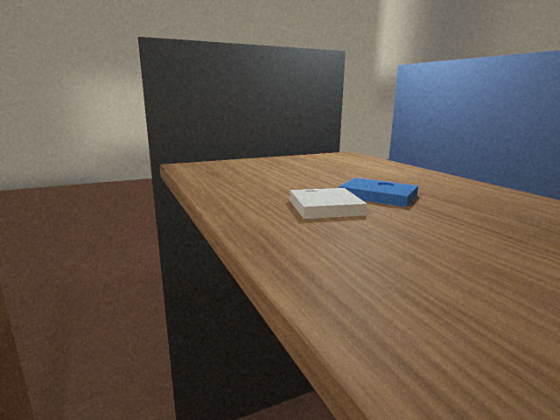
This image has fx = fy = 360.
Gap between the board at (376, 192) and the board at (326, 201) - 0.5 centimeters
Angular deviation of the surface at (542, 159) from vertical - 0°
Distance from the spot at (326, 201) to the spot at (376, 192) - 9.8 centimeters
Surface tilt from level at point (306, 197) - 0°
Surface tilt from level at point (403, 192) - 1°
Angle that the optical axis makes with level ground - 18°
